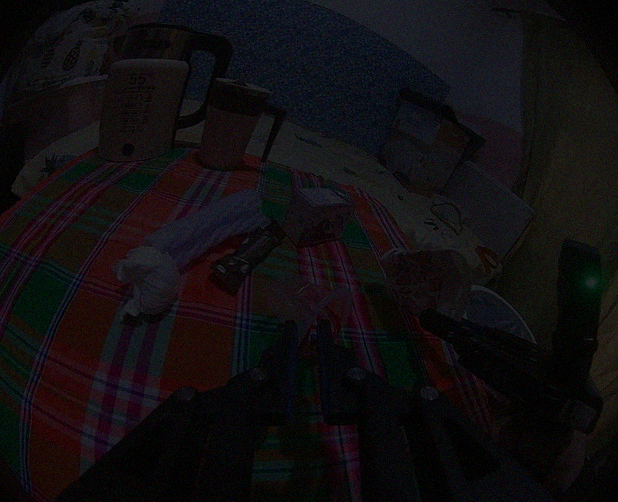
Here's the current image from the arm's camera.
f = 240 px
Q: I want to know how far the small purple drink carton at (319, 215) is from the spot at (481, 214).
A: 1307 mm or so.
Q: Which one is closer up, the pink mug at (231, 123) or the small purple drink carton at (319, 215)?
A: The small purple drink carton is nearer the lens.
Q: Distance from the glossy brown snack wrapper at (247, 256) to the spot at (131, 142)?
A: approx 268 mm
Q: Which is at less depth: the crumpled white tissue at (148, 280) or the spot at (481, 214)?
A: Looks like the crumpled white tissue at (148, 280).
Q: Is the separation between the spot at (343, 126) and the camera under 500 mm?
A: No.
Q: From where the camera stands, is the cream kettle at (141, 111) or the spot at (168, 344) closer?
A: The nearer one is the spot at (168, 344).
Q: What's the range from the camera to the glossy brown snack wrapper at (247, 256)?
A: Roughly 189 mm from the viewpoint.
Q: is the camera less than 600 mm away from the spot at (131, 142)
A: Yes.
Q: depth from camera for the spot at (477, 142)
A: Roughly 1041 mm from the viewpoint.
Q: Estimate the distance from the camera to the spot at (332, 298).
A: Roughly 137 mm from the viewpoint.
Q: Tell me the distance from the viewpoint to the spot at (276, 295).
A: About 155 mm from the camera.
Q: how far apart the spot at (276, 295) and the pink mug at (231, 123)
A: That's roughly 263 mm.
